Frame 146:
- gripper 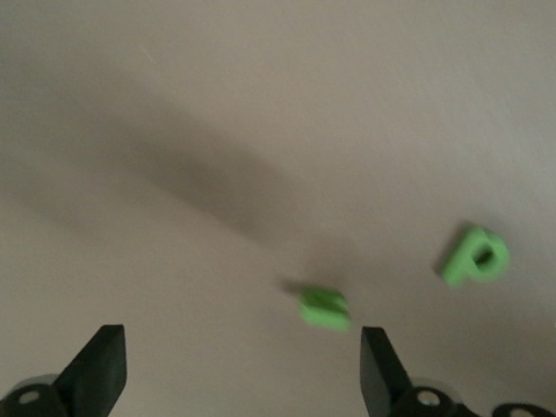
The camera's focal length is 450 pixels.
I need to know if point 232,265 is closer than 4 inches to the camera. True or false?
false
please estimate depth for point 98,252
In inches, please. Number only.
9.2
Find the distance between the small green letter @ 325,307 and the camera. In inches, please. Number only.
9.1
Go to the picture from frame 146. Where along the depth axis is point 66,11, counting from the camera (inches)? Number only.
7.6
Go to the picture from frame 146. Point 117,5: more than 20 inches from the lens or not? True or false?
false
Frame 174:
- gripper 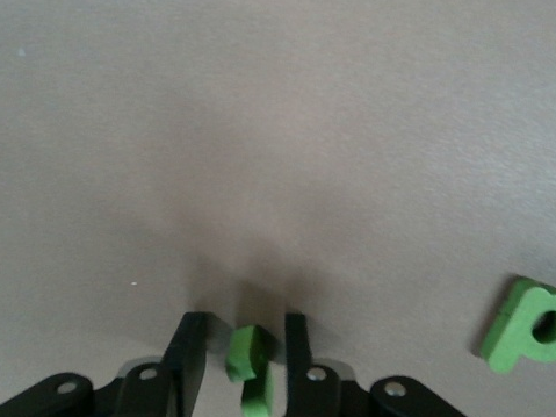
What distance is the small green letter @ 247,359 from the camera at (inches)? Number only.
5.7
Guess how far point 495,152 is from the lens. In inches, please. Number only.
5.5
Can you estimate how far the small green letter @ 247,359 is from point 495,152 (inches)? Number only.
4.0
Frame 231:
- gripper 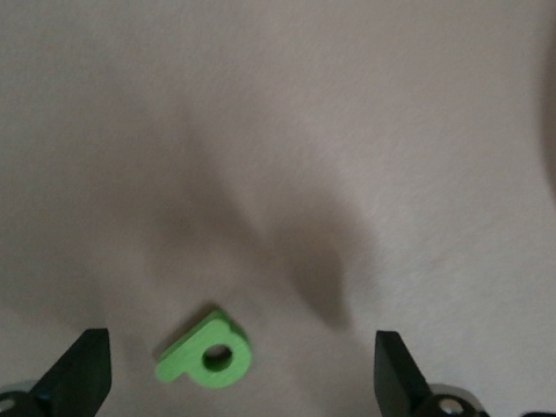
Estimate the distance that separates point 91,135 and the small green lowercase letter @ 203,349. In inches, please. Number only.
3.3
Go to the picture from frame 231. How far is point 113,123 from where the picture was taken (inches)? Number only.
5.8
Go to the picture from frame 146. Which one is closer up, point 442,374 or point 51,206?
point 51,206
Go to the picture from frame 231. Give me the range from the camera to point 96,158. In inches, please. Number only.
5.9
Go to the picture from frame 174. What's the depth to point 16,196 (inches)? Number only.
5.9
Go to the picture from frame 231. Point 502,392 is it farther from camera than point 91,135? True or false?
true
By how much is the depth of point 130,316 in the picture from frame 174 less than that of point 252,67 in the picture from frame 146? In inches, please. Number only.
1.7
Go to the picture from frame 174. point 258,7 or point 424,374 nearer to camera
point 258,7
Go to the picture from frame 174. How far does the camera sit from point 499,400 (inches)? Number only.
6.4
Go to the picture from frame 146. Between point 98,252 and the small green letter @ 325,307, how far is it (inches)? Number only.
4.8
